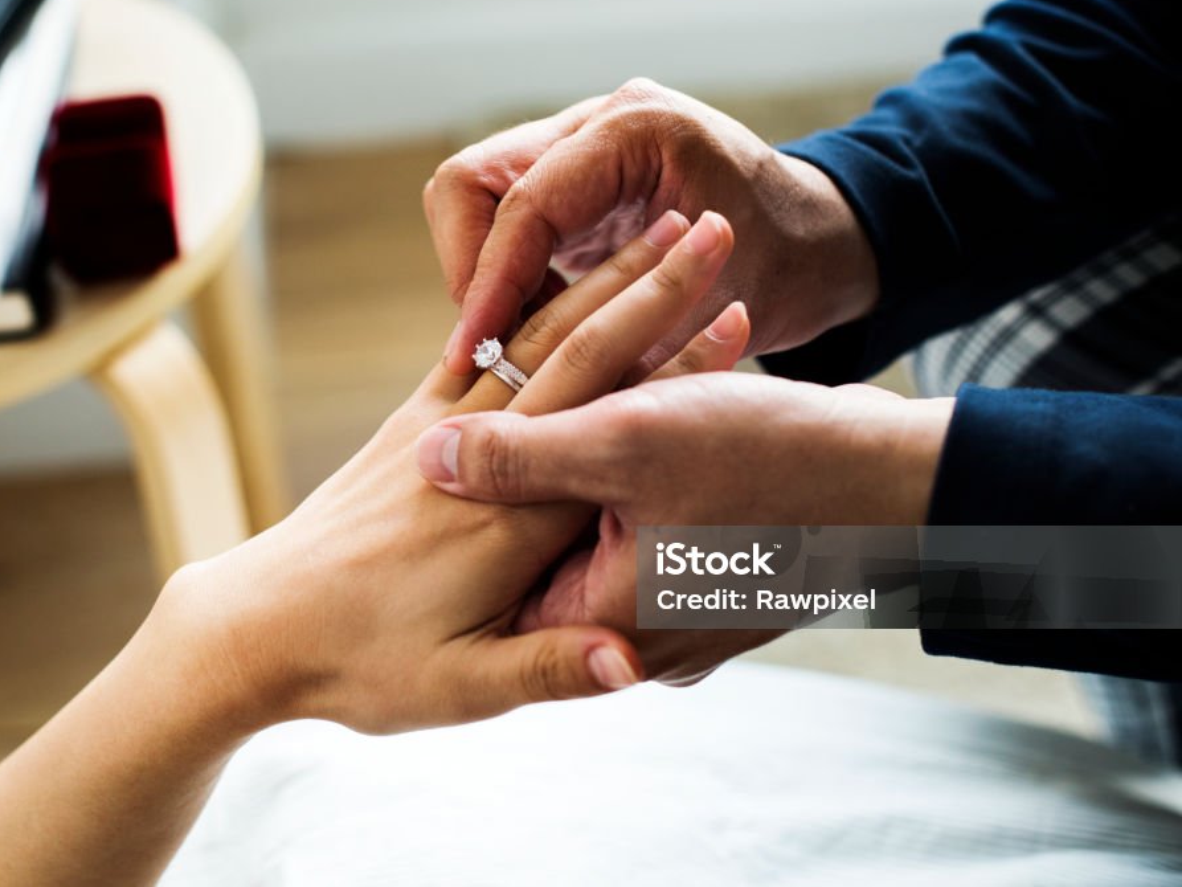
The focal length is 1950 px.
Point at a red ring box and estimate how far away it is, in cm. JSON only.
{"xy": [110, 189], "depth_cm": 61.1}
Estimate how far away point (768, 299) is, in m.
0.56
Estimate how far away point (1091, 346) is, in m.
0.62
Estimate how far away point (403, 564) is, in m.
0.49
